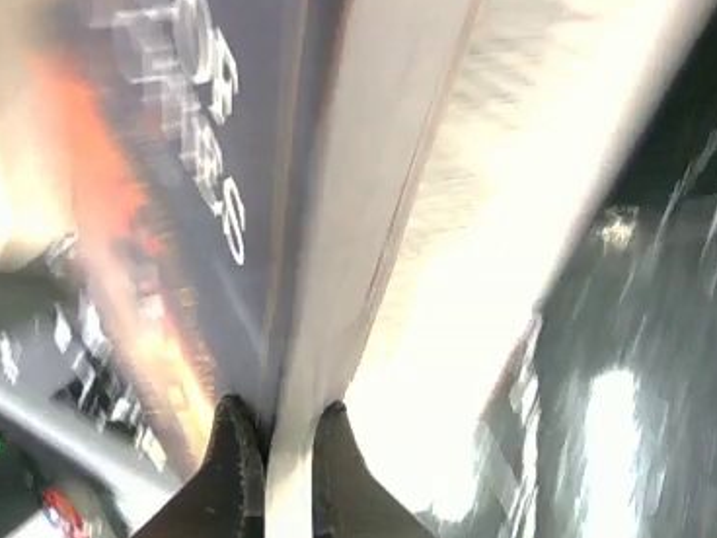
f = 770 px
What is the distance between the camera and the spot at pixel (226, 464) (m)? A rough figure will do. Estimated at 0.11 metres.
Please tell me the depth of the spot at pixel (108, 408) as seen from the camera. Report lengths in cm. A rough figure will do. Roughly 38 centimetres.
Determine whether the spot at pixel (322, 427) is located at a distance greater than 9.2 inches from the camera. No.
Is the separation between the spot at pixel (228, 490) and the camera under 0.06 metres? No.
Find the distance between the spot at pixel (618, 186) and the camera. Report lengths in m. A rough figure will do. 0.16 metres.
